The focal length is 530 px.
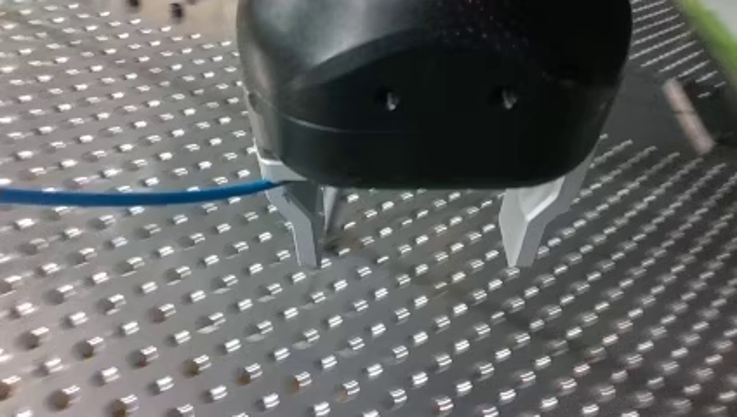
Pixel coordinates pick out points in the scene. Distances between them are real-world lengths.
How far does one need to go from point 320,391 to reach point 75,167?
0.529ft

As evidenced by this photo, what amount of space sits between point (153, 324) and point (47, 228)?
6.8 cm

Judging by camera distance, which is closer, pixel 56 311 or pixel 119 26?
pixel 56 311

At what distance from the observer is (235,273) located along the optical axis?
0.787 ft

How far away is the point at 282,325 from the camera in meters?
0.228

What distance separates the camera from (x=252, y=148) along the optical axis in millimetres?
296

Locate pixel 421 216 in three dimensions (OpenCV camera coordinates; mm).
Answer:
(26, -5, 295)

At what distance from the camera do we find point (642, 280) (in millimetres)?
302

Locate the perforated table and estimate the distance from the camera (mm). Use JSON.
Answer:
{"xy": [218, 346], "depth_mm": 215}

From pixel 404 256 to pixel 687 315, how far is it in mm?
161

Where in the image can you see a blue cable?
[131, 197]

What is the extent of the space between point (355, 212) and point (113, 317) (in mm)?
126

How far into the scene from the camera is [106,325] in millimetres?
210

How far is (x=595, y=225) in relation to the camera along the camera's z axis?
0.325 meters

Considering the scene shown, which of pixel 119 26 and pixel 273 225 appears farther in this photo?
pixel 119 26

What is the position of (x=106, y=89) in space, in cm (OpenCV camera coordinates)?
(-15.1, -7.7, 30.0)

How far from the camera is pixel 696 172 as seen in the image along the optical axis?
39.3 centimetres

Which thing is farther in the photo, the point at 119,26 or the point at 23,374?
the point at 119,26

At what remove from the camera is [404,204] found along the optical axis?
0.297 meters
